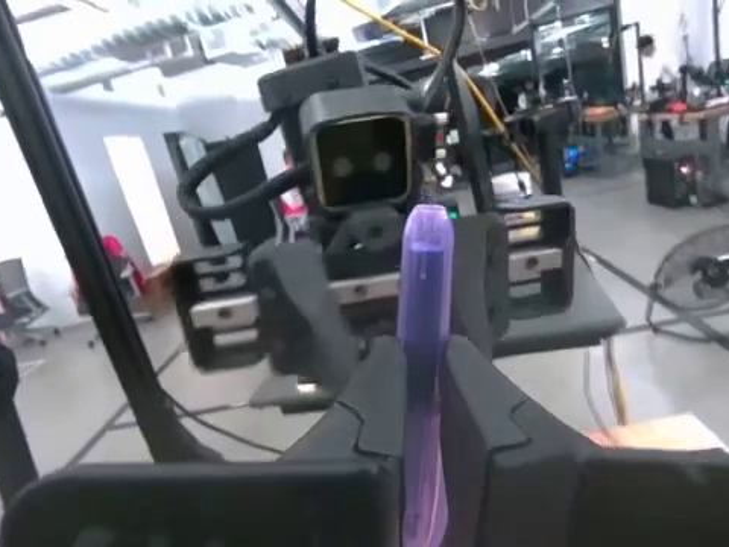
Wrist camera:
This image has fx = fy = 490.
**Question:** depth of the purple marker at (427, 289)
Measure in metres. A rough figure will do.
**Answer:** 0.10 metres.

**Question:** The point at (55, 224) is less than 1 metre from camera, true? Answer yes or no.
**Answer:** Yes.

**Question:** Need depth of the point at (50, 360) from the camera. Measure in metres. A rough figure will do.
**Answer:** 4.75 metres.

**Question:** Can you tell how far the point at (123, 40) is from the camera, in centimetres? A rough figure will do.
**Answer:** 474 centimetres.

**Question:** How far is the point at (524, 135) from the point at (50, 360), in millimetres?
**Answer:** 5136 millimetres.

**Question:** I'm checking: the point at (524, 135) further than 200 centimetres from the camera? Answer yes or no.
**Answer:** No.

